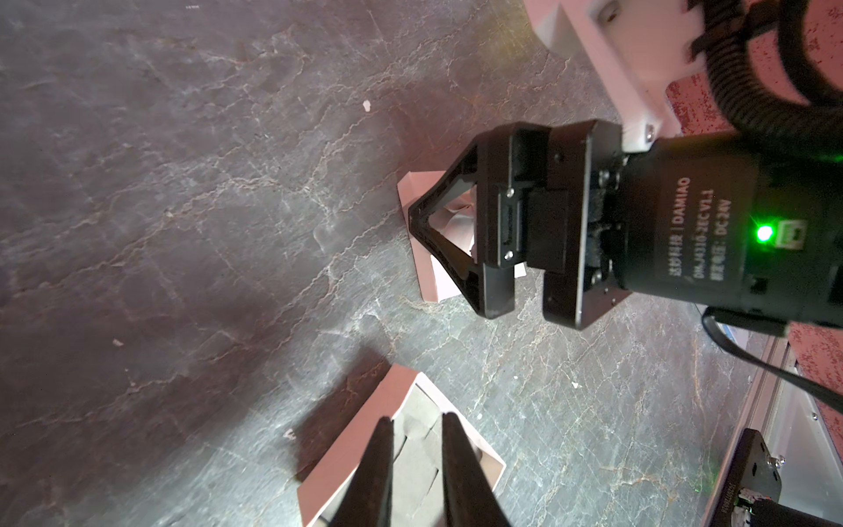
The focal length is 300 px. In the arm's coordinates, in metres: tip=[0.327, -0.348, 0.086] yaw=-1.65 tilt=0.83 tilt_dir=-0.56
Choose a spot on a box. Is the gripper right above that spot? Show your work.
Box: at (335, 469)
Spot straight below the gripper: (356, 393)
Offset right in the picture ~ -0.014 m
Offset up in the picture ~ -0.024 m
Picture right, in the arm's axes = (cos(yaw), sin(yaw)) = (cos(-1.65), sin(-1.65)) = (-0.079, -0.997)
Picture up, in the arm's axes = (-sin(yaw), cos(yaw)) = (0.997, -0.079)
Move = offset right * picture right + offset up * picture up = -0.014 * (-0.079, -0.997) + (-0.024) * (0.997, -0.079) = (-0.023, 0.016) m
Target = tip + move = (0.327, -0.348) + (-0.023, 0.016) = (0.304, -0.332) m
Length of the move = sqrt((-0.023)**2 + 0.016**2) = 0.028 m
Lined up (within 0.02 m)? 0.028 >= 0.02, so no
